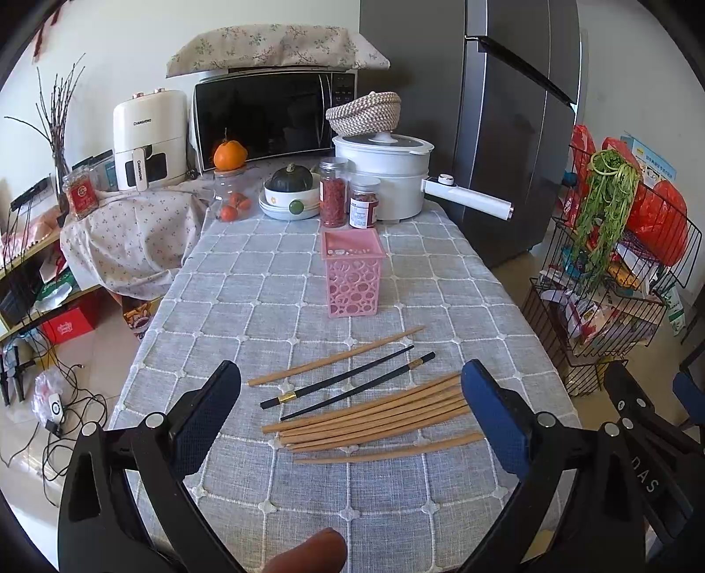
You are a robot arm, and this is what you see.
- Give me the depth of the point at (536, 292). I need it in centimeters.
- 59.9 cm, roughly.
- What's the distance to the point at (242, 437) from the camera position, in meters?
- 0.233 m or so.
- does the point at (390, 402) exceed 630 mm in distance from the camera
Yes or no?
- no
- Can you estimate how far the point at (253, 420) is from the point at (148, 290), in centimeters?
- Around 66.8 cm.
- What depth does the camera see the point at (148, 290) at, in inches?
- It's about 25.9 in away.
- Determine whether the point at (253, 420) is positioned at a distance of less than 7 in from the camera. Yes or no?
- no
